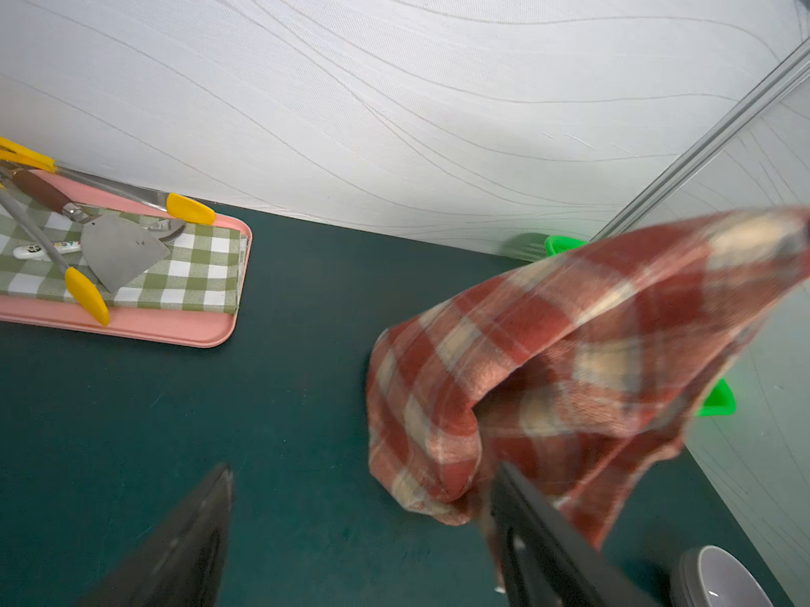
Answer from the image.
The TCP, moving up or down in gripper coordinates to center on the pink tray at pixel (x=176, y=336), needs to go 13.3 cm down.
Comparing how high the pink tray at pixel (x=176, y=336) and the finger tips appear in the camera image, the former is higher.
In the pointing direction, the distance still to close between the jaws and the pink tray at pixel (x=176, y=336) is 27.7 cm.
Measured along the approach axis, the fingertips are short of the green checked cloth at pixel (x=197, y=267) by 36.5 cm.
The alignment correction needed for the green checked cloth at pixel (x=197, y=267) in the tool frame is 22.5 cm left and 8.7 cm down.
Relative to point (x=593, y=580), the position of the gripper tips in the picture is higher.
